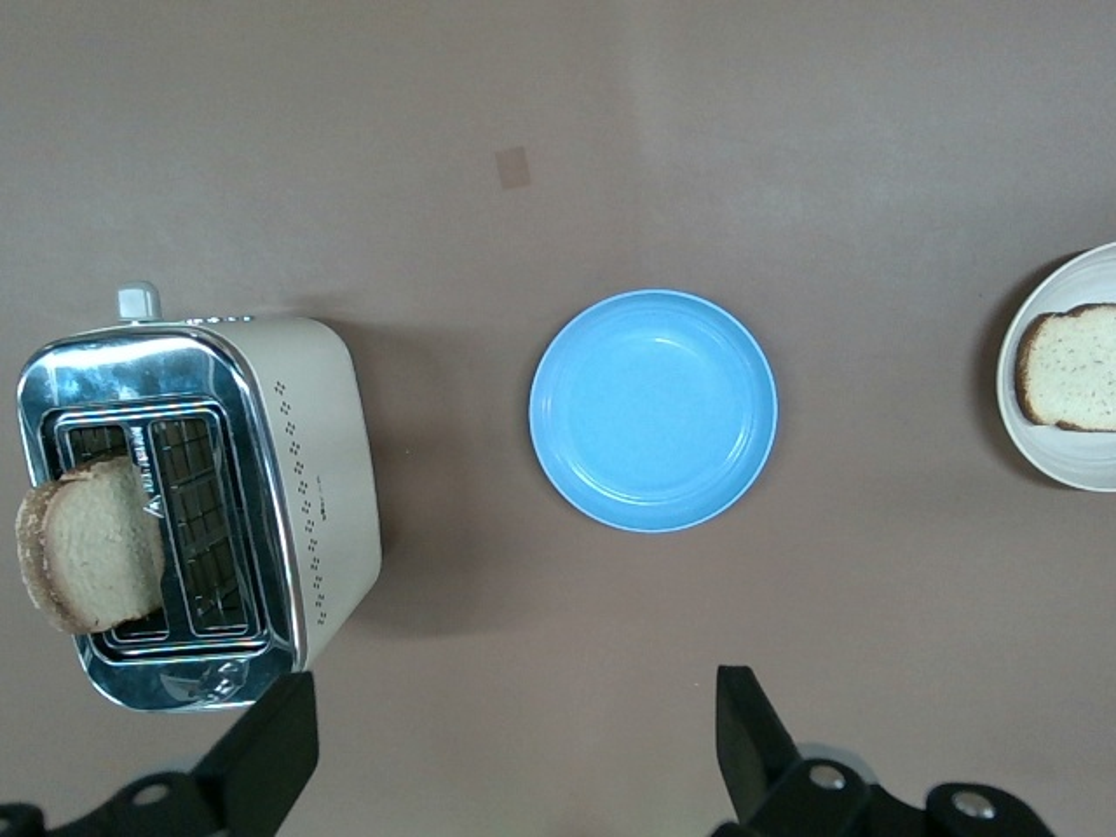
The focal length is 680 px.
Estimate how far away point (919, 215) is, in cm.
52.8
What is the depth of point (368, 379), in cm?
57.1
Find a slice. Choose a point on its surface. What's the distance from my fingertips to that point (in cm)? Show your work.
Where the fingertips would meet: at (521, 681), depth: about 16.4 cm
Slice: at (91, 544), depth: about 39.2 cm
Ahead = object depth - fingertip depth = 39.2 - 16.4 = 22.8 cm
Right of the fingertips: about -26.6 cm
Down from the fingertips: about 0.7 cm
Distance = sqrt(ahead^2 + right^2 + down^2) = sqrt(22.8^2 + (-26.6)^2 + 0.7^2) = 35.0 cm
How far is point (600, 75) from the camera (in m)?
0.520
